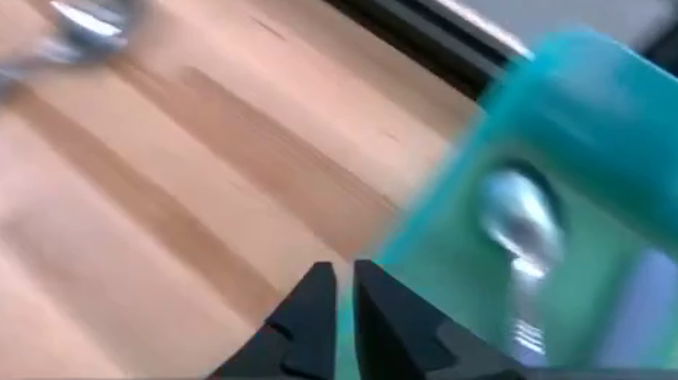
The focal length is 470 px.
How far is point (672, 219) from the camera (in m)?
0.197
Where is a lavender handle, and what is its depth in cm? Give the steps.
Position in the image: (646, 306)
Edges: (617, 304), (672, 326)
Size in pixels = √((672 − 617)² + (326 − 304)²) = 59 px
Actual size ≈ 2.3 cm
Depth = focal length × actual size / size in pixels = 470 × 2.3 / 59 = 18.3 cm
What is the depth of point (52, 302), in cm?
18.9
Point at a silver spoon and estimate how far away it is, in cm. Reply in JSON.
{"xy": [97, 18], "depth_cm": 22.1}
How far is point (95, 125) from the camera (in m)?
0.217
